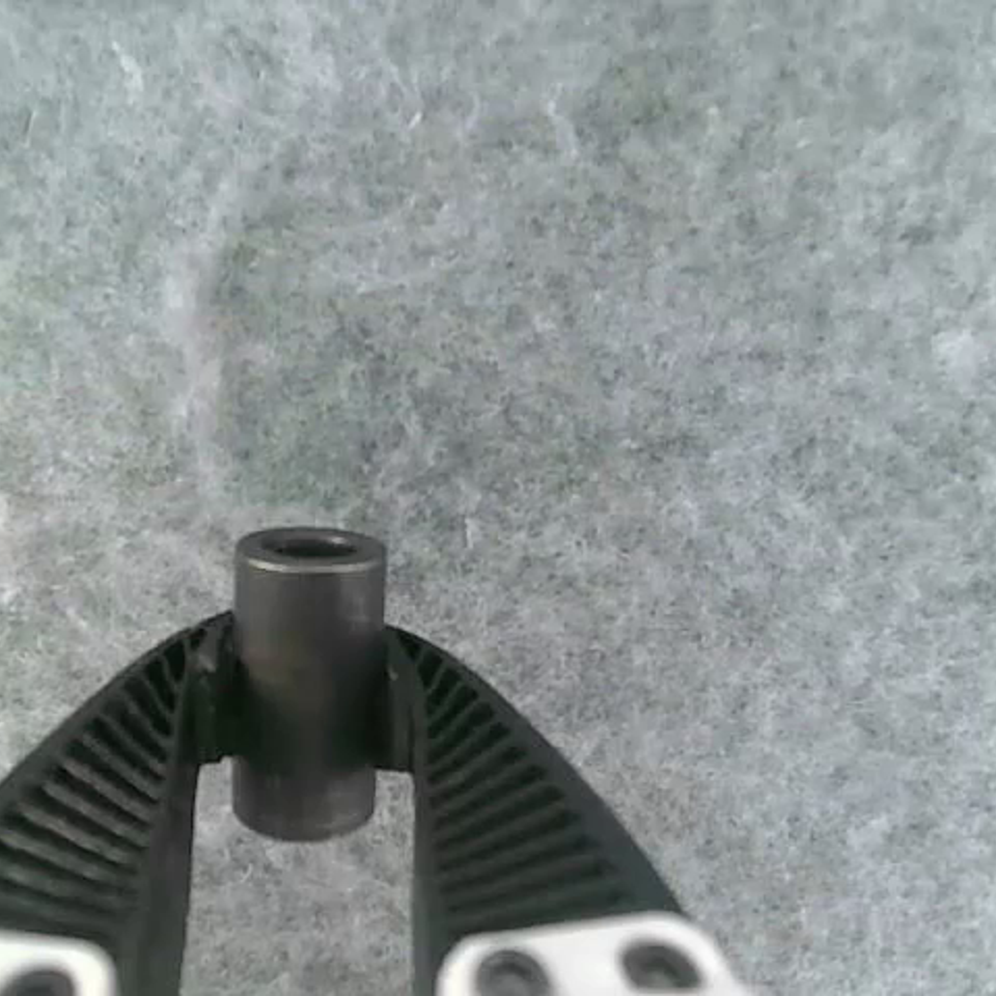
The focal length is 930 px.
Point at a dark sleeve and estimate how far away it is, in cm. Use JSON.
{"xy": [310, 604], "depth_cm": 11.6}
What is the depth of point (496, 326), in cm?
15.8
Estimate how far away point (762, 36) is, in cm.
15.6
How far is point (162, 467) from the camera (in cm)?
15.8
